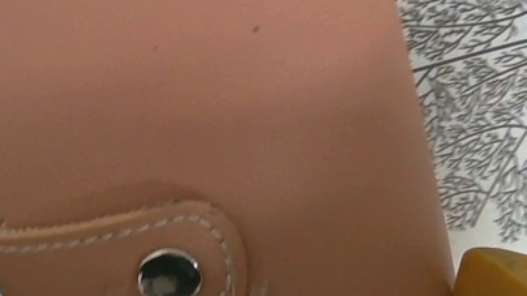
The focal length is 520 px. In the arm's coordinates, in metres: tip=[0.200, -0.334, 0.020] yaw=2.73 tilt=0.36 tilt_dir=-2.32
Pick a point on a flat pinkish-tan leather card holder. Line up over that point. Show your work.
Flat pinkish-tan leather card holder: at (175, 101)
Where the gripper would land: (204, 277)
Offset right in the image ~ -0.005 m
Offset up in the image ~ 0.035 m
Image right, in the arm's axes = (cos(yaw), sin(yaw)) = (cos(2.73), sin(2.73)) = (-0.916, 0.400)
Image up, in the arm's axes = (-sin(yaw), cos(yaw)) = (-0.400, -0.916)
Move = offset right * image right + offset up * image up = -0.005 * (-0.916, 0.400) + 0.035 * (-0.400, -0.916) = (-0.009, -0.034) m
New position = tip + move = (0.200, -0.334) + (-0.009, -0.034) = (0.191, -0.368) m
Distance to move = sqrt((-0.009)**2 + (-0.034)**2) = 0.035 m
Already lined up (within 0.02 m)? 0.035 >= 0.02, so no
